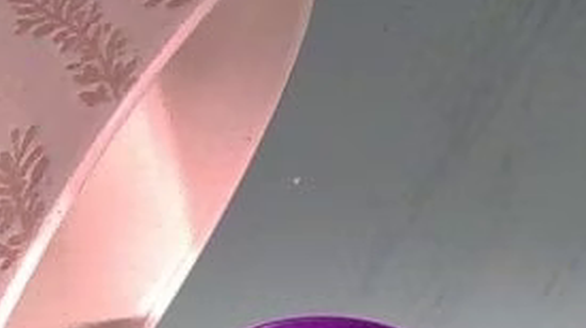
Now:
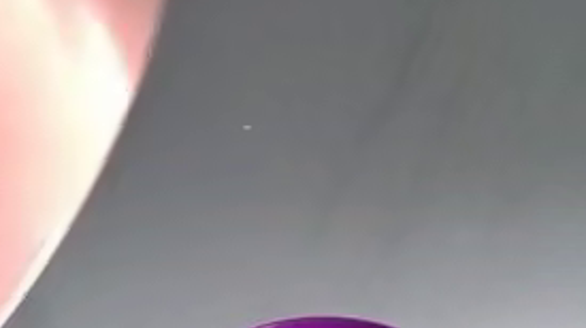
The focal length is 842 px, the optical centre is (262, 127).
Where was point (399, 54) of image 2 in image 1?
[453, 117]
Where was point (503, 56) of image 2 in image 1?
[558, 126]
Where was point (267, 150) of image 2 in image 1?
[315, 205]
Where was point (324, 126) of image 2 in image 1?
[374, 185]
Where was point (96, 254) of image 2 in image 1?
hidden
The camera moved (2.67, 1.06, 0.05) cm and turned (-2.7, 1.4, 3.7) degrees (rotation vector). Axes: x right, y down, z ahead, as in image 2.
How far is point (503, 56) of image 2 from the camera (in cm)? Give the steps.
In image 1: (558, 126)
Lens distortion: small
Corrected for the turn = (558, 126) rotated by (2.7, -1.4, -3.7) degrees = (534, 68)
Shift in x = 534 - 503 = 31 px
Pixels from centre = 534 - 262 = 272 px
Depth = (focal length * move right - pixels from centre * move ahead) / shift = (842 * 2.67 - 272 * 0.05) / 31 = (2248.14 - 13.6) / 31 = 2234.54 / 31 = 72.1 cm
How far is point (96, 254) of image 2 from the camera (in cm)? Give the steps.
In image 1: hidden, so can't triangulate
Estimated depth ~ 75.4 cm
